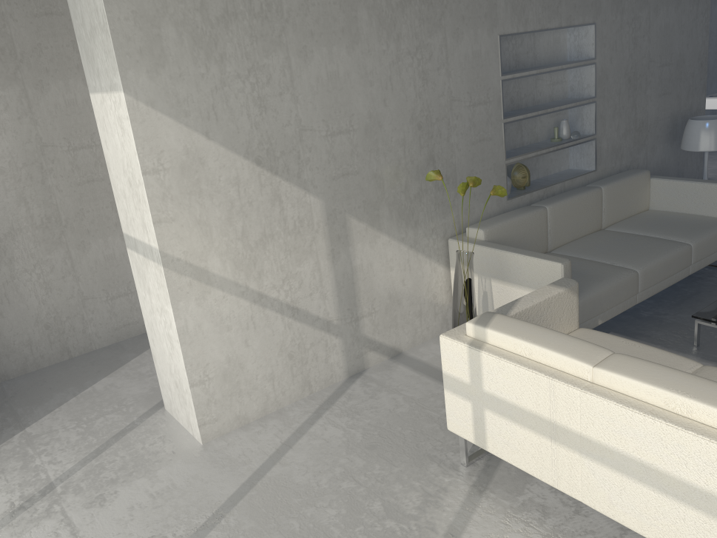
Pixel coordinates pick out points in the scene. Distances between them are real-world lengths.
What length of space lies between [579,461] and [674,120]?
3829mm

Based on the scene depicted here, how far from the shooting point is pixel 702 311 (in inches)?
135

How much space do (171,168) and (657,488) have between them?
2173mm

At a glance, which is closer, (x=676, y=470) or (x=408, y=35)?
(x=676, y=470)

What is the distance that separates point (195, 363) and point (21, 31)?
2.29m

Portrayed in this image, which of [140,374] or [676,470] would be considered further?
[140,374]

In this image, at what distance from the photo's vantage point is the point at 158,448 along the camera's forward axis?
3.15 metres

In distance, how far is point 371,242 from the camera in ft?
11.6

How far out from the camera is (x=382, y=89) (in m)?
3.37

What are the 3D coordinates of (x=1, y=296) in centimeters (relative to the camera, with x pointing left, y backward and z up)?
(217, -399, -17)

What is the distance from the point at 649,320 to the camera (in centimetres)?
382

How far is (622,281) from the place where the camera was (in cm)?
352

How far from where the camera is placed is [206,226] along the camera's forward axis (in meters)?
2.94

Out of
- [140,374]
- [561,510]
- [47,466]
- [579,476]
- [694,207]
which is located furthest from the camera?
[694,207]

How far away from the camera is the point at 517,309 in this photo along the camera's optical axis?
274 cm

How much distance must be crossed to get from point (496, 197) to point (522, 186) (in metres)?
0.35

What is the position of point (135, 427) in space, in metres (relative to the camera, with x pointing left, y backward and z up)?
(1.14, -3.37, -0.81)

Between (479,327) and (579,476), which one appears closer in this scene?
(579,476)

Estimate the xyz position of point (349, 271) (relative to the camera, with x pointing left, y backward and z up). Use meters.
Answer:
(0.05, -3.47, -0.02)

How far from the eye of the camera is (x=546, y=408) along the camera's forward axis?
2234 mm

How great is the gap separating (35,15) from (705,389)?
12.8 ft

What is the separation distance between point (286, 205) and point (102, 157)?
5.54 ft

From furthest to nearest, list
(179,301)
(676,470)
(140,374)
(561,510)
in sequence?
(140,374), (179,301), (561,510), (676,470)
